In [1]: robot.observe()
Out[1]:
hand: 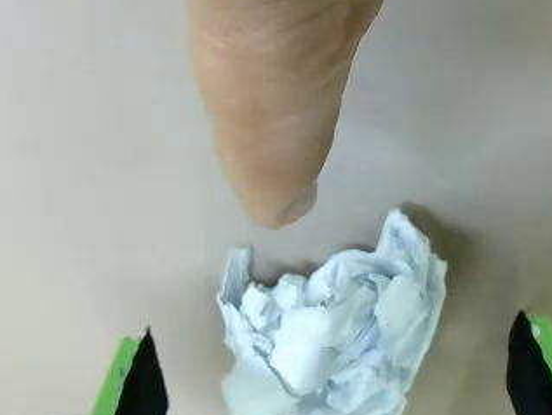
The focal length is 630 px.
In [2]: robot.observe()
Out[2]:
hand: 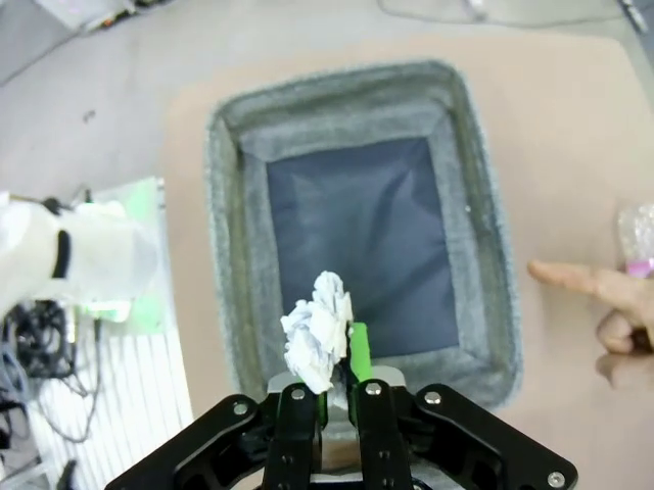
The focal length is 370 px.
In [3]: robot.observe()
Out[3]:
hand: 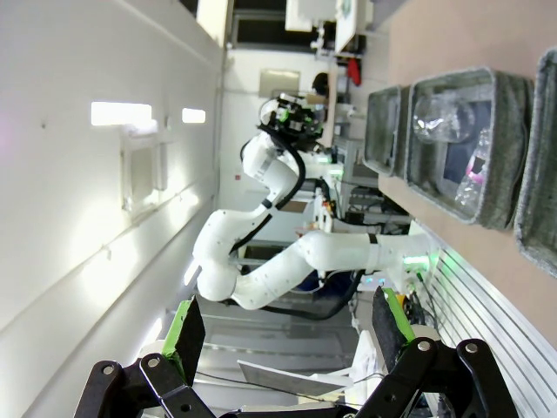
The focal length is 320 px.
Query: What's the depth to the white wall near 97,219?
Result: 2.279 meters.
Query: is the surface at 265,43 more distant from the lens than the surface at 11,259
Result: Yes.
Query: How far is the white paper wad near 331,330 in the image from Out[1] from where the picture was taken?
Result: 0.140 meters.
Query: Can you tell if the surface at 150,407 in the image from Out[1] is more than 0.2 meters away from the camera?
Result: No.
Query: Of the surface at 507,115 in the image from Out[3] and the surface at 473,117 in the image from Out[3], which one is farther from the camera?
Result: The surface at 473,117 in the image from Out[3].
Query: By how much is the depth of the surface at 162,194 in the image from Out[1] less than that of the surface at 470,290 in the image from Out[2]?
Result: 0.155 meters.
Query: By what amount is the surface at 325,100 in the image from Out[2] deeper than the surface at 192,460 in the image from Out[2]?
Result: 0.244 meters.
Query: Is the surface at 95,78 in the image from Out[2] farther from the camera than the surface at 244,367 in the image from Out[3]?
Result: Yes.
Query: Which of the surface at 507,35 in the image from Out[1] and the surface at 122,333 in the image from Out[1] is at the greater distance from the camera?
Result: The surface at 122,333 in the image from Out[1].
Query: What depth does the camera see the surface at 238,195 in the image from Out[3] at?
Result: 6.588 meters.
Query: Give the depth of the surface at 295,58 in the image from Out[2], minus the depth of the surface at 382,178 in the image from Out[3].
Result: -0.635 meters.
